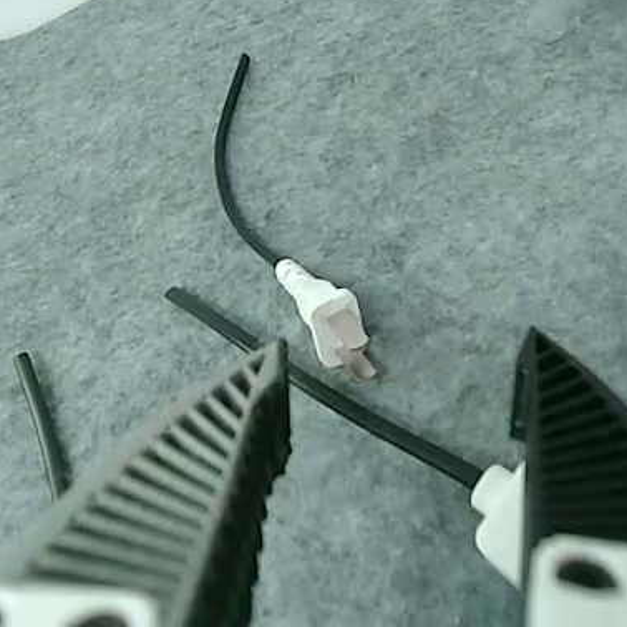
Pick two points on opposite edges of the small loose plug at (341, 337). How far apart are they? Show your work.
True size ≈ 3.4 cm
Edge pixels: (308, 273), (362, 378)
Size in pixels = √((362 - 308)² + (378 - 273)²) = 118 px
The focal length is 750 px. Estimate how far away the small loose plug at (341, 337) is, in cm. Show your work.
Distance from the camera = focal length × true size / size in pixels = 750 × 3.4 / 118 = 21.6 cm
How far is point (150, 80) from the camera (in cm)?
34.0
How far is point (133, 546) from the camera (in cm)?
8.2
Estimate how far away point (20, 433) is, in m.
0.25
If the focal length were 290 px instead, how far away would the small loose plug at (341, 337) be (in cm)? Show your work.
Distance from the camera = focal length × true size / size in pixels = 290 × 3.4 / 118 = 8.4 cm
